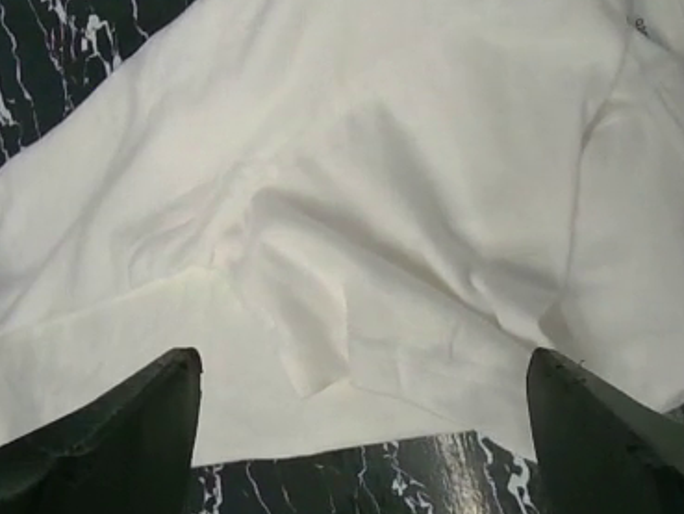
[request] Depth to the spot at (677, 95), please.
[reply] 20.8 centimetres
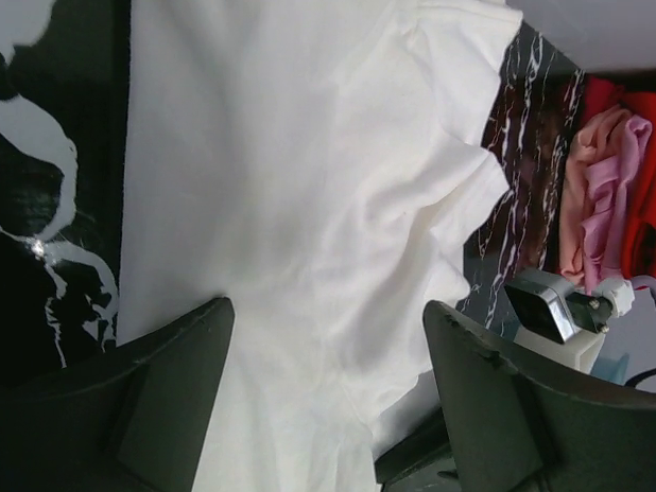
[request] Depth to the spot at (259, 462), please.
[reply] 18.1 centimetres
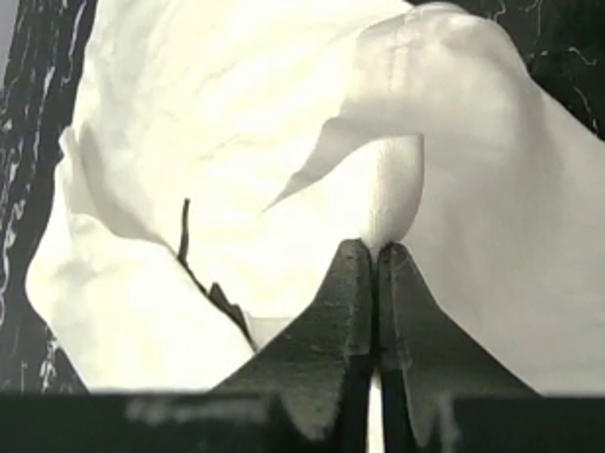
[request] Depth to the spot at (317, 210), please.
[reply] 15.7 centimetres
